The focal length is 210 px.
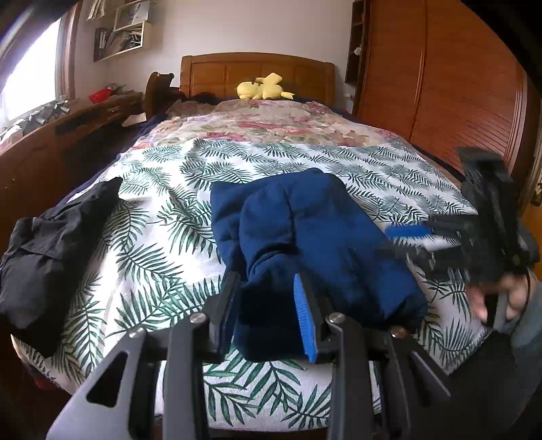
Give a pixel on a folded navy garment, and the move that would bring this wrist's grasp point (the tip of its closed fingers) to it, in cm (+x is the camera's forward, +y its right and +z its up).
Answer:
(305, 244), offset (9.8, 4.1, 1.4)

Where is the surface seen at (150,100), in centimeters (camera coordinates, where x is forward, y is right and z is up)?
(96.1, -73.0, 77.5)

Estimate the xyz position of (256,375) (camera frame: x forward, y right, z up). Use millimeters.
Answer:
(153, -11, -137)

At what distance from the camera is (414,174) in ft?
1.971

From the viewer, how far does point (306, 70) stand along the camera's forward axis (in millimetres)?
1577

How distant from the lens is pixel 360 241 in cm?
23.4

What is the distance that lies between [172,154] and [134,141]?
1.480 ft

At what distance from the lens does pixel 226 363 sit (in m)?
0.159

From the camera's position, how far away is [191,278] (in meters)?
0.239

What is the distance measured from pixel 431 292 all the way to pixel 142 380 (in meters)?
0.348

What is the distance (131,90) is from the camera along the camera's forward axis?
4.627 feet

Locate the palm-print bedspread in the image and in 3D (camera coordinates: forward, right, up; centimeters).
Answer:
(163,237), at (29.1, -16.3, -1.9)

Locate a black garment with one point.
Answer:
[51,244]

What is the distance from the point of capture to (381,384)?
5.1 cm

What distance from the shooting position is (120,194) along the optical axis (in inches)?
15.64

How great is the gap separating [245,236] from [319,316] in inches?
6.43

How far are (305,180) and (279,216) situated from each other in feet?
0.353

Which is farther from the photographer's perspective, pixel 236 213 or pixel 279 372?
pixel 236 213

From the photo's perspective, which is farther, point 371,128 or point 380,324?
point 371,128

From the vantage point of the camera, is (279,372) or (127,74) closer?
(279,372)
